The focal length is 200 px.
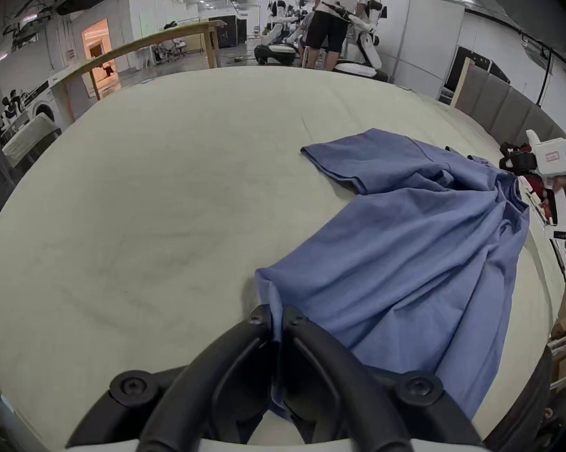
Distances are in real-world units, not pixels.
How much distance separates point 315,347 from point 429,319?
126mm

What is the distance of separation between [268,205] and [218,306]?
10.6 cm

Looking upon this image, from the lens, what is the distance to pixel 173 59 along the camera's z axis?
3784 mm

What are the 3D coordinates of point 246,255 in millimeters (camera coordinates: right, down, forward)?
(-30, 24, 160)

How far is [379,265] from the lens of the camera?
14.4cm

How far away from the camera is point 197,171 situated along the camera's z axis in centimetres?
22.1

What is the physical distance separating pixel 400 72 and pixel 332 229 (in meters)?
3.553

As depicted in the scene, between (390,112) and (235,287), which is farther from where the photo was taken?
(390,112)

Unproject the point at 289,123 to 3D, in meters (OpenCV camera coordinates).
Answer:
(0.012, -0.176, 0.309)

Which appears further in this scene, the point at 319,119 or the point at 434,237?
the point at 319,119

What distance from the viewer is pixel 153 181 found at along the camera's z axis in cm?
20.9

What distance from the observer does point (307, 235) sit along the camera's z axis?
175 mm

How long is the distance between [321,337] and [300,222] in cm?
11.9

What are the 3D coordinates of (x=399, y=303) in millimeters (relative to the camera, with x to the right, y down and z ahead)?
(92, 62, 132)

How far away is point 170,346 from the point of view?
110 millimetres

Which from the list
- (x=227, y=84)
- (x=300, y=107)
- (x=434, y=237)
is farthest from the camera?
(x=227, y=84)

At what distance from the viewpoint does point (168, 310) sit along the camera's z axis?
0.125m

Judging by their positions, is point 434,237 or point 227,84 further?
point 227,84

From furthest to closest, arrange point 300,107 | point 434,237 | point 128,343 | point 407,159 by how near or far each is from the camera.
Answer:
point 300,107, point 407,159, point 434,237, point 128,343

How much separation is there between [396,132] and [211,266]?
1.340 ft

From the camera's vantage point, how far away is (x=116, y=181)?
209 mm

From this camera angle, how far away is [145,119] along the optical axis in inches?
13.15

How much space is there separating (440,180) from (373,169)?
10.5 cm
